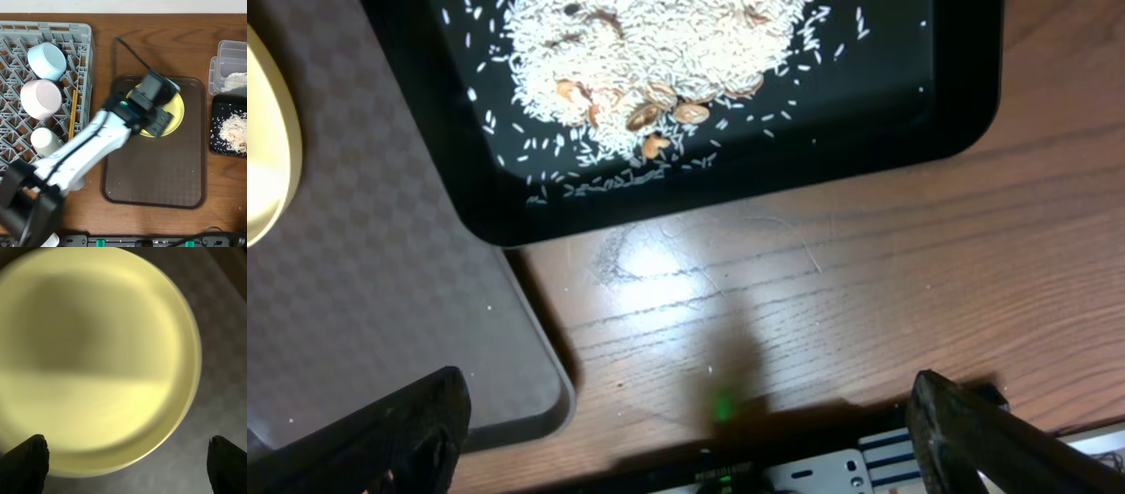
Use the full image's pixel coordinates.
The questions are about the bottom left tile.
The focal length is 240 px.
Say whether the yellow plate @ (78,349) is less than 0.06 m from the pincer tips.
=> No
